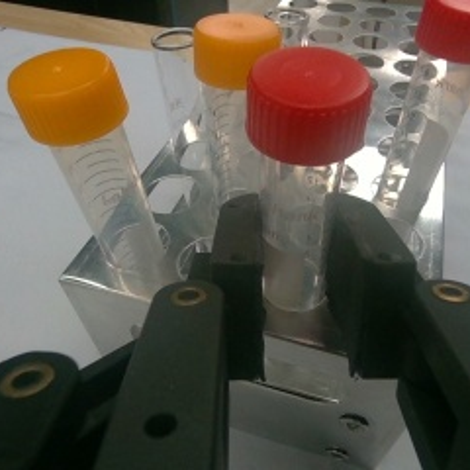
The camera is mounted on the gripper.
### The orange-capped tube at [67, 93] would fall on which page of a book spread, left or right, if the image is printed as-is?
left

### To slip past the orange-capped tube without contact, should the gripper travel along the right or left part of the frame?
right

